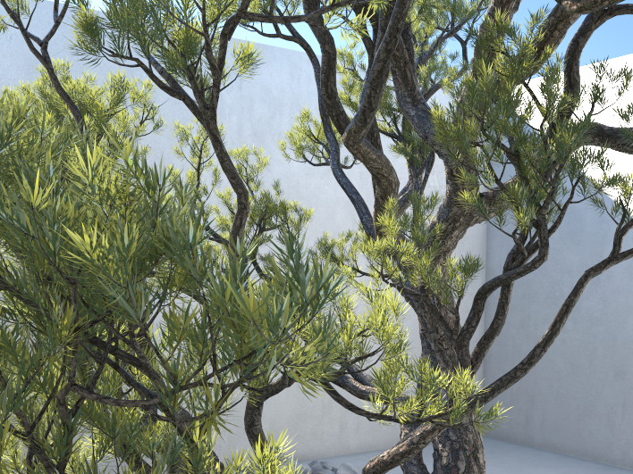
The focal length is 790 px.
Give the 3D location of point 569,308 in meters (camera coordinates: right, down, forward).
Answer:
(0.49, 0.14, 1.53)

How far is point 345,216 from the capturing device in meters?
5.56

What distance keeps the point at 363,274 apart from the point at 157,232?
194cm

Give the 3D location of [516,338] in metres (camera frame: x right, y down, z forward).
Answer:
(1.53, 0.78, 6.03)

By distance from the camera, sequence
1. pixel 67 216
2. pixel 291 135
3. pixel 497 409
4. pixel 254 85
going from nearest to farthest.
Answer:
1. pixel 67 216
2. pixel 497 409
3. pixel 291 135
4. pixel 254 85

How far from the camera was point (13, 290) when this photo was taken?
63cm

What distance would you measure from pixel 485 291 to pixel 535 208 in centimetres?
20

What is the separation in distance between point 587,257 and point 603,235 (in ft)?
0.62

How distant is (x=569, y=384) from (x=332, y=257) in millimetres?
3752

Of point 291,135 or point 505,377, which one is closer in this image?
point 505,377

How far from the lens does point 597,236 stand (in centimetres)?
549

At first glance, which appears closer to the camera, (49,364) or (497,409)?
(49,364)

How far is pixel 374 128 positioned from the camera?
6.13 feet

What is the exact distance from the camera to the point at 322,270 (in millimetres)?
505

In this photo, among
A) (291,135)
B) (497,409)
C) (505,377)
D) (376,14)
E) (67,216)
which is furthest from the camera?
(291,135)

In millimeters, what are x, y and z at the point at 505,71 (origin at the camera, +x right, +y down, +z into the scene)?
(377, -327, 1625)

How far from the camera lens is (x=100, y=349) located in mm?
715

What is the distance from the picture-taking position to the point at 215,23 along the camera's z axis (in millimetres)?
1078

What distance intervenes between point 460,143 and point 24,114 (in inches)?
35.0

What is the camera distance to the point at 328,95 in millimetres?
1710

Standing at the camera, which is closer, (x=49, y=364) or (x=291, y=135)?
(x=49, y=364)

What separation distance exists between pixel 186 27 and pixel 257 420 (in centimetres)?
63

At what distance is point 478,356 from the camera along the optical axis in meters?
1.65
